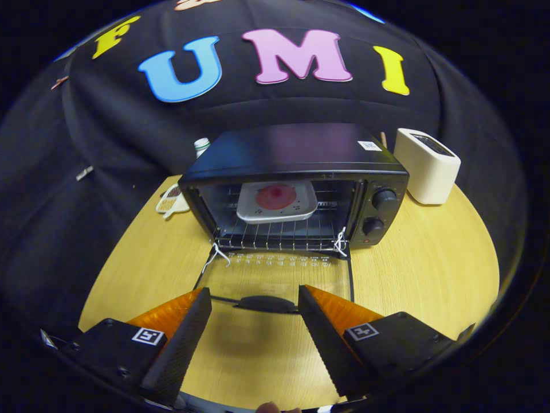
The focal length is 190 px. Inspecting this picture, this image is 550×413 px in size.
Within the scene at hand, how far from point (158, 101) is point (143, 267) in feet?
2.37

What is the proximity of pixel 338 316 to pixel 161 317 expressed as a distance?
108 mm

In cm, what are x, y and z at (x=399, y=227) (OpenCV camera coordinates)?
(28.1, 4.9, 35.4)

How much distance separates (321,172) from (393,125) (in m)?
0.71

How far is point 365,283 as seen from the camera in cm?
27.9

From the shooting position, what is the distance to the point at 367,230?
0.26 metres

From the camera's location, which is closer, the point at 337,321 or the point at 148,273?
the point at 337,321

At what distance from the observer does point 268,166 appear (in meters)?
0.24

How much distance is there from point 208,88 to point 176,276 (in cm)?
71.1

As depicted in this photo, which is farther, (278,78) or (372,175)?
(278,78)

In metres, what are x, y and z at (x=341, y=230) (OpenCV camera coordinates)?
(0.107, 0.043, 0.283)

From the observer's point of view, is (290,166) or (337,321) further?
(290,166)

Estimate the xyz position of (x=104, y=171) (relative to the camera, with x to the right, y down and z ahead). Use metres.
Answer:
(-0.802, -0.207, 0.604)

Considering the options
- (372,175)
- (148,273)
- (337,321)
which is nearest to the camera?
(337,321)

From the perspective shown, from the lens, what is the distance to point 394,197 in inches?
8.27

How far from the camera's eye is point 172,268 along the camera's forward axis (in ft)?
1.13

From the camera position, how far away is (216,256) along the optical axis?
0.36 metres

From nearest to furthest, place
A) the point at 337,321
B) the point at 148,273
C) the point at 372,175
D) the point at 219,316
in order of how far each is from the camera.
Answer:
1. the point at 337,321
2. the point at 372,175
3. the point at 219,316
4. the point at 148,273

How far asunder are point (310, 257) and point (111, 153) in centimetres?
94.8

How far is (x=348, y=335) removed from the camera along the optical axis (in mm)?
64

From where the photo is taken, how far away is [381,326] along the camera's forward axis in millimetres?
63

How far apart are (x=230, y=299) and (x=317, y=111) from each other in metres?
0.72

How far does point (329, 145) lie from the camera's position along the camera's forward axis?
0.878 ft
